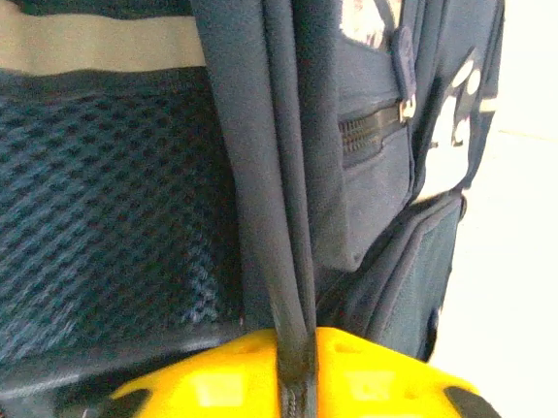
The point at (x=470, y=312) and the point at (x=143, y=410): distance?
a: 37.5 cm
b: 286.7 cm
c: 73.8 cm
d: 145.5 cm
c: 73.8 cm
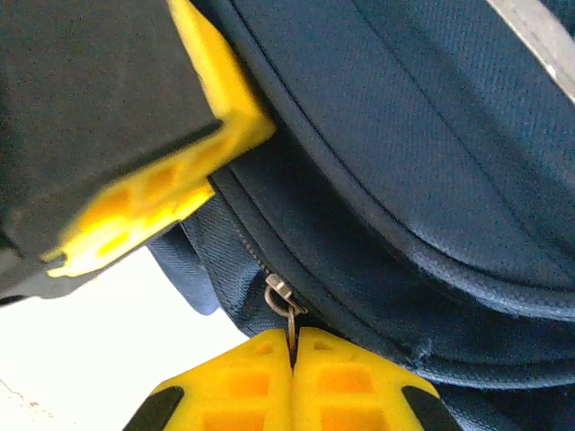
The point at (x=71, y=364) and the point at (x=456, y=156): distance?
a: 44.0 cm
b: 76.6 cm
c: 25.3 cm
c: 25.3 cm
